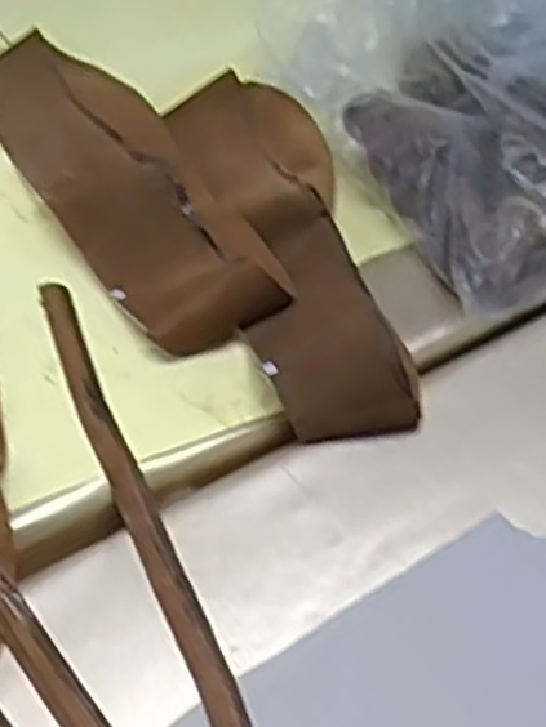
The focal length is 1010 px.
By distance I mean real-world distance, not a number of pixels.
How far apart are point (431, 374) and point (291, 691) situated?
221mm

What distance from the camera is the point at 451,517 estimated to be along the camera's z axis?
52.4cm

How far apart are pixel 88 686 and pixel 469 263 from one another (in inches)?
12.76

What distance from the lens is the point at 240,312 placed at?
1.913ft

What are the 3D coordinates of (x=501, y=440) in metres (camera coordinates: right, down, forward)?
(0.128, 0.043, 0.565)

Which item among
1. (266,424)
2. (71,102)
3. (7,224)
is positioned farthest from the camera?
(71,102)

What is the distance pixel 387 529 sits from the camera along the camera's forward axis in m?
0.518

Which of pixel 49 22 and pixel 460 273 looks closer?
pixel 460 273

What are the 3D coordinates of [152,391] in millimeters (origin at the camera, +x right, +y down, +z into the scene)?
(-67, 16, 570)

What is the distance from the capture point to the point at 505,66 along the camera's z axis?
706 millimetres

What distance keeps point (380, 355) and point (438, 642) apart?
155 mm

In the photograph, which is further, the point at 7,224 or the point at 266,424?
the point at 7,224

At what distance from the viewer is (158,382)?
22.63 inches

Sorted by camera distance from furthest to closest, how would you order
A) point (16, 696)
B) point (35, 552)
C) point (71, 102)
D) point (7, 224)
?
point (71, 102) → point (7, 224) → point (35, 552) → point (16, 696)

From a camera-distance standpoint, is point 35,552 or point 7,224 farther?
point 7,224

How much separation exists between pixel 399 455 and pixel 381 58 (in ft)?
1.103

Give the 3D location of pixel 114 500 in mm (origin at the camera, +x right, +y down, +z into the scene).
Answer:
(-82, 71, 520)

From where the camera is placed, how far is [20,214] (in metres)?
0.670

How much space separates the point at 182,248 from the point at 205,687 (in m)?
0.287

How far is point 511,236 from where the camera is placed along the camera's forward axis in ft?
1.997

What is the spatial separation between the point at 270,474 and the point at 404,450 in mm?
77

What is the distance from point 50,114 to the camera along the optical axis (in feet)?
2.434

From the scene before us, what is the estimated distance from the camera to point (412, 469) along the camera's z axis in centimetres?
54.8
